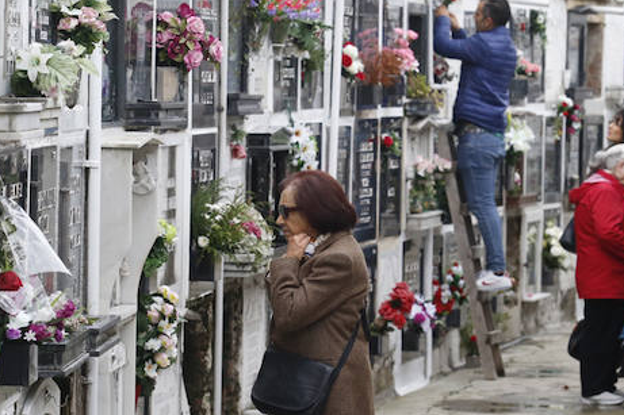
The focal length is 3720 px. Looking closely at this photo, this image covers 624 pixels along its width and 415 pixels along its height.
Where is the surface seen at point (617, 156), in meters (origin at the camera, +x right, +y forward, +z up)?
(2.01, 24.46, 0.34)

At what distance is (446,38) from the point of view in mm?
26985

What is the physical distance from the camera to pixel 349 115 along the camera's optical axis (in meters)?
24.1

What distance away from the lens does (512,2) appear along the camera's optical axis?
31.2 meters

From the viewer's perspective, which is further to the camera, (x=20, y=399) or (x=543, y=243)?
(x=543, y=243)

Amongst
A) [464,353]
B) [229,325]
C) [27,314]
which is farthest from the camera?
[464,353]

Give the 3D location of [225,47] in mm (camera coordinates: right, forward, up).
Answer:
(-437, 18797, 806)

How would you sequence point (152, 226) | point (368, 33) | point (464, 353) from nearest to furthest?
point (152, 226), point (368, 33), point (464, 353)

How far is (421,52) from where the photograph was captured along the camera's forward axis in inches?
1074

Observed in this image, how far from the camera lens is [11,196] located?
1249 cm

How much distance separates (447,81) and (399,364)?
2.78m

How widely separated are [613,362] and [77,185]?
35.4 feet

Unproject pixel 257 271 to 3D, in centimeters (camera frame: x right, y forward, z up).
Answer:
(-27, 1879, -32)

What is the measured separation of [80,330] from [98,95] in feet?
4.99

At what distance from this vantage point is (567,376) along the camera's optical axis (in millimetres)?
27938

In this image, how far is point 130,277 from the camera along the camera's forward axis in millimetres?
15795

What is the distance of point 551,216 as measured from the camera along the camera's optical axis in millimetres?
33749

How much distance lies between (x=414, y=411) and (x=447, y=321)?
3712 millimetres

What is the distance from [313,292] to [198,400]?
19.3ft

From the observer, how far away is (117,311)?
50.2 feet

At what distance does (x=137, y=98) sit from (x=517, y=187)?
15.2 m

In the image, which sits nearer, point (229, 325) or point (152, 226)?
point (152, 226)

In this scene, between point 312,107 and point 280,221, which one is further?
point 312,107
